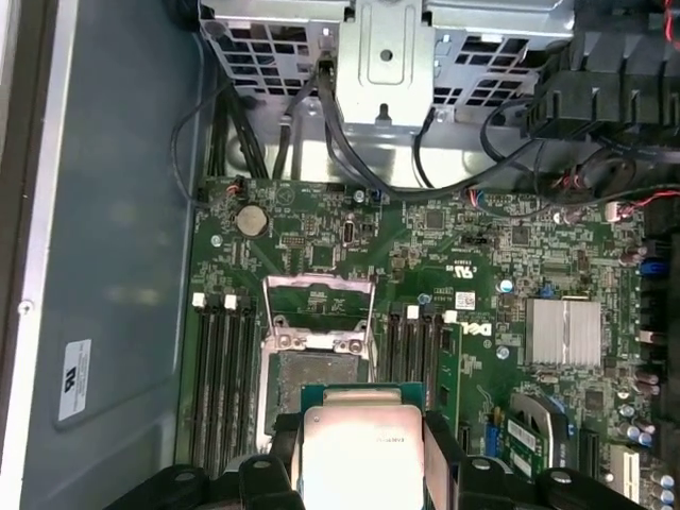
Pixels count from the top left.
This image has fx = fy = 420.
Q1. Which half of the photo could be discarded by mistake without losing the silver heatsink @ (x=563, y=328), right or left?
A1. left

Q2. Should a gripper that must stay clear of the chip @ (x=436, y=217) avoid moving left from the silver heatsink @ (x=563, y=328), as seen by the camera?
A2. yes

